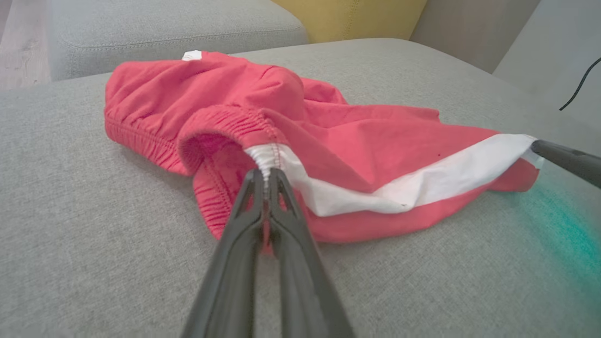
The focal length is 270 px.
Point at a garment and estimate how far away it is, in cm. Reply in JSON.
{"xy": [219, 115], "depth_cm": 11.3}
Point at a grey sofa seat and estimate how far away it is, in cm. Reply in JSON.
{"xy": [67, 243], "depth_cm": 14.5}
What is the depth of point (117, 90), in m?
0.189
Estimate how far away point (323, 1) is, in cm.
65.5
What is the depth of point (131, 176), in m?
0.183
